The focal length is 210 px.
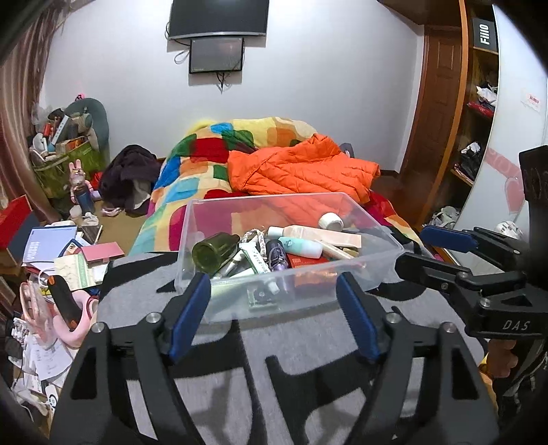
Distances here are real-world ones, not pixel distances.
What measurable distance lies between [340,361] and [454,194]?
1.754 m

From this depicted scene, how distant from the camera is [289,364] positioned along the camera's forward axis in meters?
0.173

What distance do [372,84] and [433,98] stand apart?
70.6 cm

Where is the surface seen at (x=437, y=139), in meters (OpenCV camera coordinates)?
(1.642, -0.819, 1.528)

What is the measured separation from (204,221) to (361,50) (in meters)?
2.070

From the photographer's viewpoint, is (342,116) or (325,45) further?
(342,116)

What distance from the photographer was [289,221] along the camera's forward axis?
0.347 meters

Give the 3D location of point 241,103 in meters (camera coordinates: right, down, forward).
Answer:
(-0.263, -0.943, 1.488)

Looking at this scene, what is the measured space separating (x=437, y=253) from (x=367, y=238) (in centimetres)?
137.9

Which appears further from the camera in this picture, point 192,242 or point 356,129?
point 356,129

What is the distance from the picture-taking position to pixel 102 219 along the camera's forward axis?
0.729 metres

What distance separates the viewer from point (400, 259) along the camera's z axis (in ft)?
0.403

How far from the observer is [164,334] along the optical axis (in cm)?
6.4

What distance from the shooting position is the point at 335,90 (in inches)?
61.58

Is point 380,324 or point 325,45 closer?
point 380,324

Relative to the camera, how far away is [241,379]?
0.508ft

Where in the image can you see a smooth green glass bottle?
[215,251]

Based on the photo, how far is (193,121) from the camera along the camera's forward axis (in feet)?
4.829
